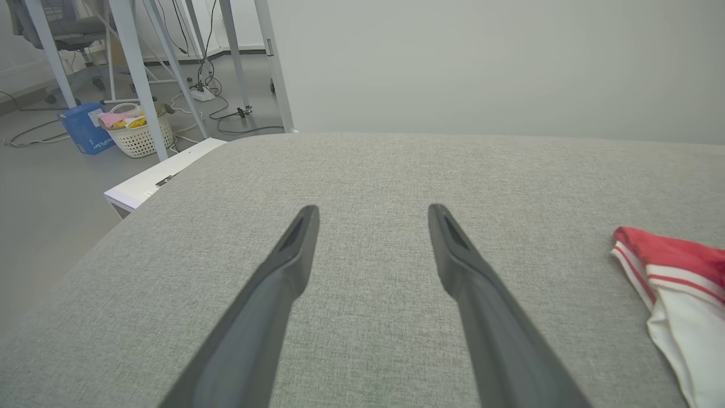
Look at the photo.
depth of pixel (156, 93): 203 centimetres
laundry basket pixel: (138, 133)
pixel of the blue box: (81, 127)
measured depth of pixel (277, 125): 138 centimetres
